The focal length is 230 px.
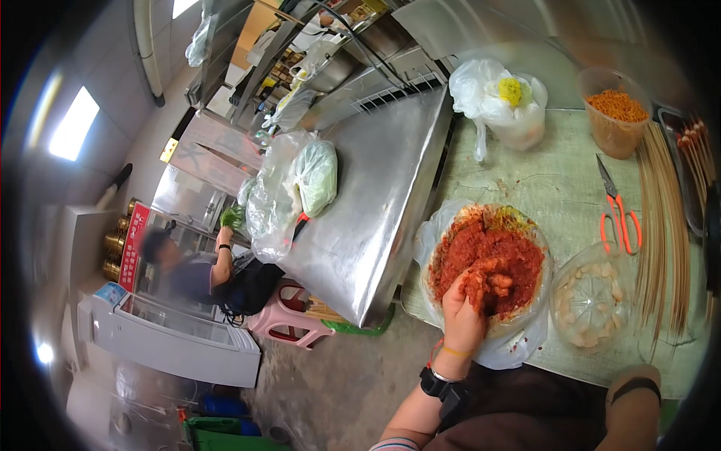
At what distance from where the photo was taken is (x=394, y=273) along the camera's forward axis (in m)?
0.437

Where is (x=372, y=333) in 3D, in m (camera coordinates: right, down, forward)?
(0.007, 0.501, 1.148)

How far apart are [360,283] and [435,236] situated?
172 millimetres

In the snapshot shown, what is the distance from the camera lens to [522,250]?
1.000 feet

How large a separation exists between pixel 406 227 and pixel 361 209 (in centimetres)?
12.3

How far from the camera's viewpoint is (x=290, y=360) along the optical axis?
163.3cm

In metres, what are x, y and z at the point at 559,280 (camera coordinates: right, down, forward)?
(0.303, 0.068, 0.277)

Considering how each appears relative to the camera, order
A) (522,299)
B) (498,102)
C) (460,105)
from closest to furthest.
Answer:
(522,299) < (498,102) < (460,105)

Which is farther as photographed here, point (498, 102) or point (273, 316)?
point (273, 316)

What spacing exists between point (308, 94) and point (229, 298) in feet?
3.480

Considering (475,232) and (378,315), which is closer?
(475,232)

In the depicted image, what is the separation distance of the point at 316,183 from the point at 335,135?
29.5 centimetres

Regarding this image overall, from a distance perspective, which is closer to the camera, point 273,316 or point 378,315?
point 378,315

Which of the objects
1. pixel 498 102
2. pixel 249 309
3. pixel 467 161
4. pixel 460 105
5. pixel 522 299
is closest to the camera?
pixel 522 299

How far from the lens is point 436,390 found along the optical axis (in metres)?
0.278

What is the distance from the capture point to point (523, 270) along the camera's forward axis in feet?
0.969

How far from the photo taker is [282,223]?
0.710 metres

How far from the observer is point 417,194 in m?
0.451

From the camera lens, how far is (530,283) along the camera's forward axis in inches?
11.30

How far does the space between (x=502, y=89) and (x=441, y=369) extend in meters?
0.478

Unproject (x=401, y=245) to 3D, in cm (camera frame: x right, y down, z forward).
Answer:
(5.7, 1.3, 44.1)

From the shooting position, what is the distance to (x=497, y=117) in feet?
1.085

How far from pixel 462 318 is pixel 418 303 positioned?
0.678 feet
